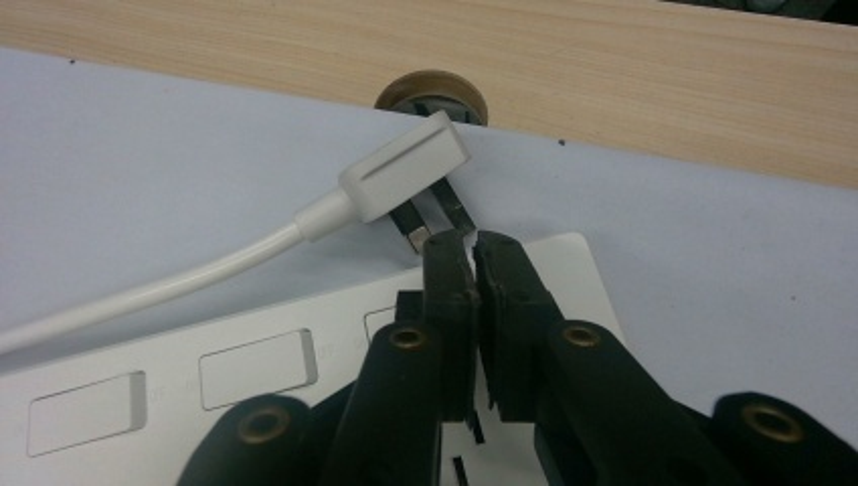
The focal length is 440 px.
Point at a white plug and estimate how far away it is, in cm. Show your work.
Position in the image: (405, 171)
Edge pixels: (97, 323), (459, 139)
Size in the image = sqrt((459 - 97)**2 + (323 - 139)**2) = 406 px
Actual size ~ 11.8 cm
Distance = focal length * actual size / size in the image = 440 * 11.8 / 406 = 12.8 cm
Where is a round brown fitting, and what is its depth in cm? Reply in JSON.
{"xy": [432, 96], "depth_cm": 19.4}
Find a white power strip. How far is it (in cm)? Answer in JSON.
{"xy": [251, 369], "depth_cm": 11.1}
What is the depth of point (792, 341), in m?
0.130
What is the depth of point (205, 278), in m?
0.125
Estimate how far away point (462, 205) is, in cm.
13.8
